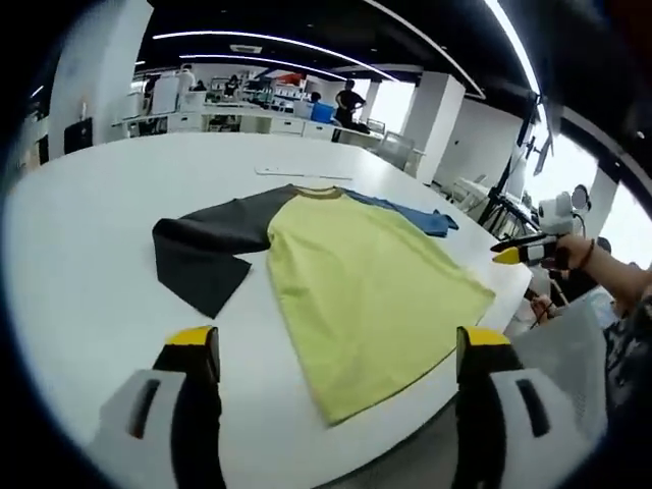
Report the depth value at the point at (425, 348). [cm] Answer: 21.2 centimeters
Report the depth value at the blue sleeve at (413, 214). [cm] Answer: 53.4 centimeters
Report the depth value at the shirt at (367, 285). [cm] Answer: 27.4 centimeters
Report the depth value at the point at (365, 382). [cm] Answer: 16.5 centimeters
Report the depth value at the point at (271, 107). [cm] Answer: 460.6 centimeters
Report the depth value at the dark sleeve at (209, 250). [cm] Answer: 24.1 centimeters
